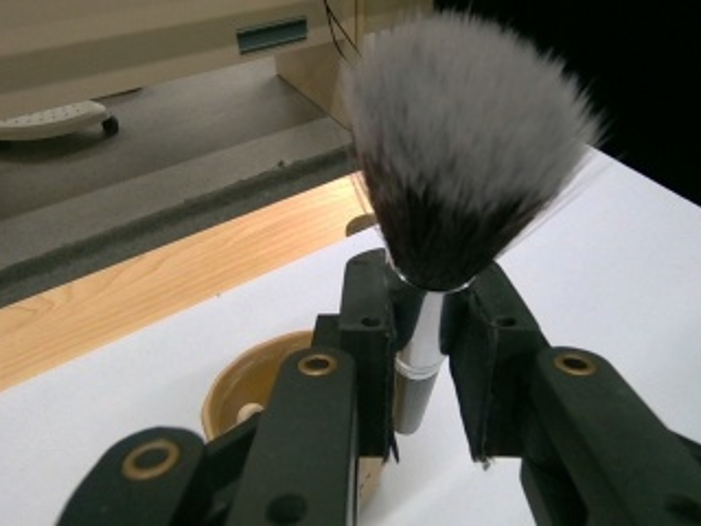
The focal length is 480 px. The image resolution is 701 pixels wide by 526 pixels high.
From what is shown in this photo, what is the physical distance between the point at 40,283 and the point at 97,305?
104.3cm

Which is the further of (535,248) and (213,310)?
(535,248)

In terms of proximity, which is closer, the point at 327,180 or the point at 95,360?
the point at 95,360

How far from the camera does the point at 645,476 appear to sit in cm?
4.9

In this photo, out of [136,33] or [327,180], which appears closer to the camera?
[136,33]

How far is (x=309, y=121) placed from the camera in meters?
1.77

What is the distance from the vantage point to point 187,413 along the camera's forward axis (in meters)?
0.28

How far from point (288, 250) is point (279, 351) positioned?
0.19 meters

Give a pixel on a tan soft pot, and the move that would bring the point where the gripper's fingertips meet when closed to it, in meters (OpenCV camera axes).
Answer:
(235, 389), offset (-0.066, 0.049, 0.102)

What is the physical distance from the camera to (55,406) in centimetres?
28.5

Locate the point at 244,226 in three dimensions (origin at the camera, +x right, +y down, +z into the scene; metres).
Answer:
(-0.094, -0.032, 0.426)

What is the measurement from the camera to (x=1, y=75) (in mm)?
1087

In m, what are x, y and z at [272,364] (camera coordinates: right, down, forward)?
(-0.036, 0.048, 0.225)

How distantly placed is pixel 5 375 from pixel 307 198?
0.27 meters

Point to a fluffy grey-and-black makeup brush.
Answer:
(465,143)

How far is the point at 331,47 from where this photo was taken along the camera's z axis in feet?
5.13

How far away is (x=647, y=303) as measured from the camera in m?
0.33

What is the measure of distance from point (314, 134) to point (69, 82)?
0.77 meters

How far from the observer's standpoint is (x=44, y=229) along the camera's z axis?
1364 millimetres
